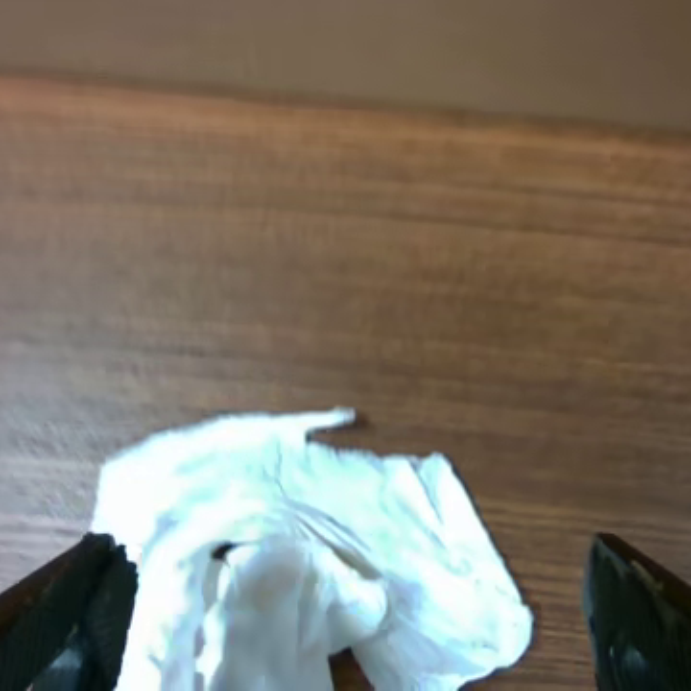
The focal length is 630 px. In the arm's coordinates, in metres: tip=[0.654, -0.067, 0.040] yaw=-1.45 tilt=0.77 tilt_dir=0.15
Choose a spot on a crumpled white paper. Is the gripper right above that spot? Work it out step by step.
Crumpled white paper: pixel (317, 548)
Where the gripper would land: (358, 561)
Error right in the image ≈ -0.009 m
Error up in the image ≈ 0.003 m
Image right, in the arm's axes = (cos(yaw), sin(yaw)) = (cos(-1.45), sin(-1.45)) = (0.121, -0.993)
Image up, in the arm's axes = (-sin(yaw), cos(yaw)) = (0.993, 0.121)
Move = error right × image right + error up × image up = -0.009 × (0.121, -0.993) + 0.003 × (0.993, 0.121) = (0.002, 0.009) m
Goal = tip + move = (0.654, -0.067) + (0.002, 0.009) = (0.656, -0.058) m
Distance to move = √(0.002² + 0.009²) = 0.009 m
Lined up (within 0.02 m)? 0.009 < 0.02, so yes
